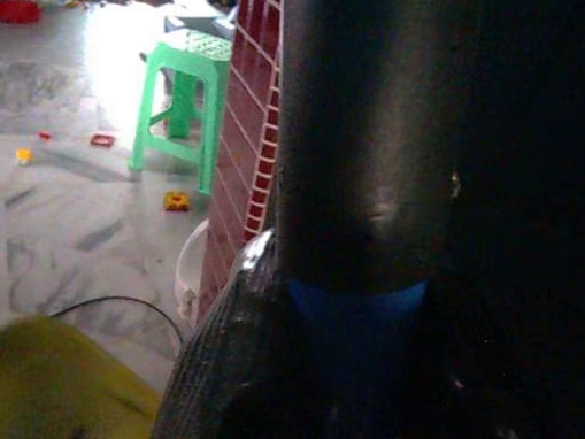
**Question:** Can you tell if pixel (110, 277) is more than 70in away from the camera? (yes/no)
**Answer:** no

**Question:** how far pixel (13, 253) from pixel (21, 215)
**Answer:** around 14.9cm

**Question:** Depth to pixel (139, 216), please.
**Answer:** around 131.3cm

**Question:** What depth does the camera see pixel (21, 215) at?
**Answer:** around 121.9cm

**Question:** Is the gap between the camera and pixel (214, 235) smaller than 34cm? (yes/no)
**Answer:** no

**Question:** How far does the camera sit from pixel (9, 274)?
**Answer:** around 105.7cm

